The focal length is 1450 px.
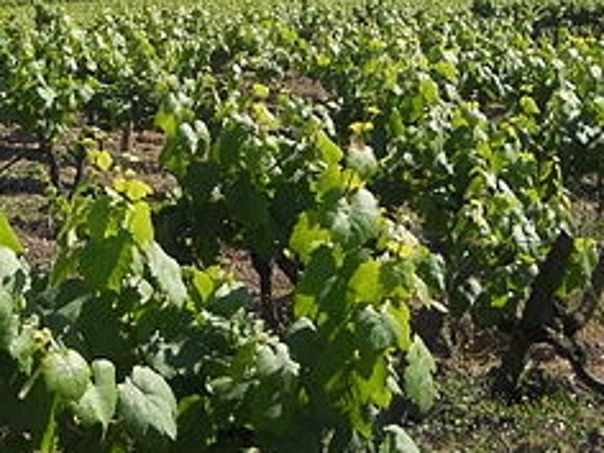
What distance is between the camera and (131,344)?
3.86 m

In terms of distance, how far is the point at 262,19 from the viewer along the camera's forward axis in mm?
21750

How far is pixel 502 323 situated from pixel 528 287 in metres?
0.42

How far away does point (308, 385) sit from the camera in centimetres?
384

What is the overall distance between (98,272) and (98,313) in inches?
5.0

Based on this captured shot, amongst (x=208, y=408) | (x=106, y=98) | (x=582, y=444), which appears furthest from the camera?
(x=106, y=98)

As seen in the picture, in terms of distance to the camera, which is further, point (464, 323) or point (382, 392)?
point (464, 323)

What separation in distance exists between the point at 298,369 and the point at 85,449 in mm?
581

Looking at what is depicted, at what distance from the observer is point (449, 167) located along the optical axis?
8257mm

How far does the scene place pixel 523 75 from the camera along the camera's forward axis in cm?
1383

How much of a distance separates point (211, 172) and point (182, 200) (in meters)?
0.21

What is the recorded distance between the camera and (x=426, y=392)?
14.0ft

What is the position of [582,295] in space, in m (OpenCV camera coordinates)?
(1.78, 0.44, 9.54)

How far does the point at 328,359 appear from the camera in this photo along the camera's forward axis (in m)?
3.82

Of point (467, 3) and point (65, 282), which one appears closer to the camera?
point (65, 282)

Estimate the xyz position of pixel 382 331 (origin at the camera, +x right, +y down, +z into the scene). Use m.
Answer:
(0.20, 0.27, 3.74)

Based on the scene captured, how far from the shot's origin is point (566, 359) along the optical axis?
8813 millimetres

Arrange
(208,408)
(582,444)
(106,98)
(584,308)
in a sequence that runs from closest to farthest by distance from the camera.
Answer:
(208,408) < (582,444) < (584,308) < (106,98)

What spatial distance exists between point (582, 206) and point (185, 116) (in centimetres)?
730

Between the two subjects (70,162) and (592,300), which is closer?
(592,300)

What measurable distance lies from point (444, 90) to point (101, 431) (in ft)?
27.4

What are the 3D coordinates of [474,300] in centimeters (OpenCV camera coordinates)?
(90, 39, 778)

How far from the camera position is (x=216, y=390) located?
373 centimetres
